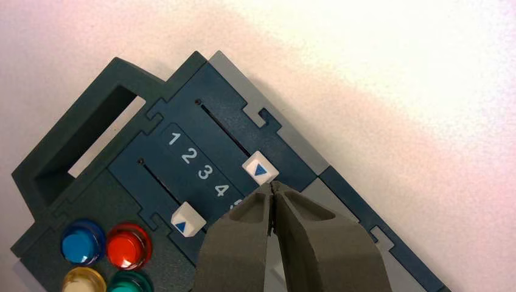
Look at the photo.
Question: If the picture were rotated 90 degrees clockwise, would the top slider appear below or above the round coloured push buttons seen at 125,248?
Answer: below

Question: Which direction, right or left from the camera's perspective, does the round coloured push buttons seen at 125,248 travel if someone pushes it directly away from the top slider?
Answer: left

